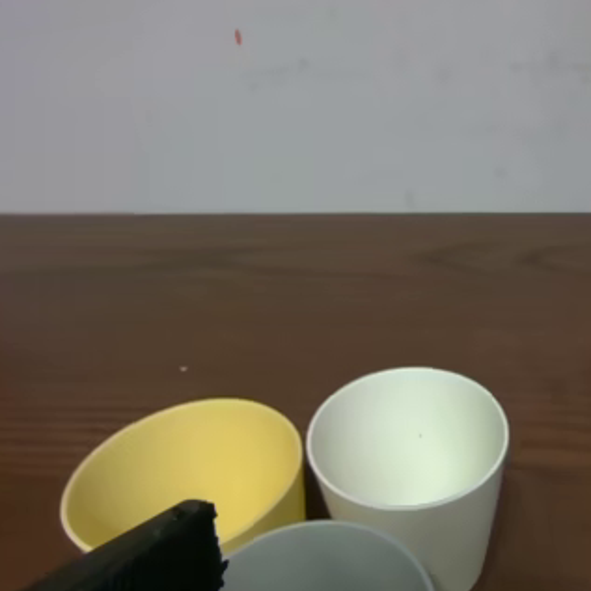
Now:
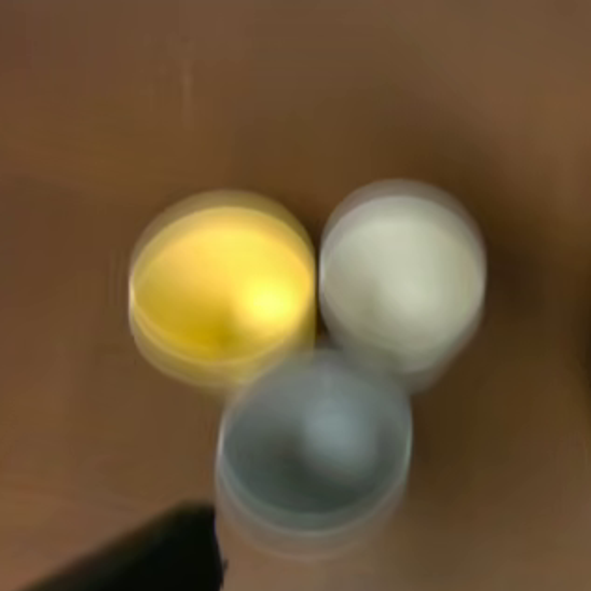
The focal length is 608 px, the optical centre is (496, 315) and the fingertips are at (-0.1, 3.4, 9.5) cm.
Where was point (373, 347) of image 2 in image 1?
[380, 510]
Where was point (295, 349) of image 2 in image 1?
[277, 525]
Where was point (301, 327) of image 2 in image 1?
[289, 499]
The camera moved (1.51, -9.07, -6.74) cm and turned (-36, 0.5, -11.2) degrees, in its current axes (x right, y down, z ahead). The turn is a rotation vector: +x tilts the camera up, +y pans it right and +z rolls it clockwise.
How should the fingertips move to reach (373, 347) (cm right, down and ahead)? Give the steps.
Same point in image 1: (380, 510)
Lens distortion: small
Without the rotation = (380, 510) rotated by (36, -0.5, 11.2) degrees = (375, 89)
Parallax in y = 89 - 347 = -258 px
Pixels from centre = 89 - 315 = -226 px
Depth = (focal length · move down - pixels from centre · move ahead) / parallax = (608 · (-9.07) - (-226) · (-6.74)) / (-258) = (-5514.56 - 1523.24) / (-258) = -7037.8 / (-258) = 27.3 cm
Right of the camera = (x - centre x) · depth / focal length = (373 - 496) · 27.3 / 608 = -5.5 cm
Down from the camera = (y - centre y) · depth / focal length = (347 - 315) · 27.3 / 608 = 1.4 cm
From the fingertips = (right, down, depth) - fingertips = (-5.5, 1.4, 27.3) - (-0.1, 3.4, 9.5) = (-5.4, -2.0, 17.8) cm
Between the fingers? no
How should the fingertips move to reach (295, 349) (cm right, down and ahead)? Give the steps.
Same point in image 1: (277, 525)
Lens distortion: small
Without the rotation = (277, 525) rotated by (36, -0.5, 11.2) degrees = (270, 83)
Parallax in y = 83 - 349 = -266 px
Pixels from centre = 83 - 315 = -232 px
Depth = (focal length · move down - pixels from centre · move ahead) / parallax = (608 · (-9.07) - (-232) · (-6.74)) / (-266) = (-5514.56 - 1563.68) / (-266) = -7078.24 / (-266) = 26.6 cm
Right of the camera = (x - centre x) · depth / focal length = (295 - 496) · 26.6 / 608 = -8.8 cm
Down from the camera = (y - centre y) · depth / focal length = (349 - 315) · 26.6 / 608 = 1.5 cm
From the fingertips = (right, down, depth) - fingertips = (-8.8, 1.5, 26.6) - (-0.1, 3.4, 9.5) = (-8.7, -1.9, 17.1) cm
Between the fingers? no
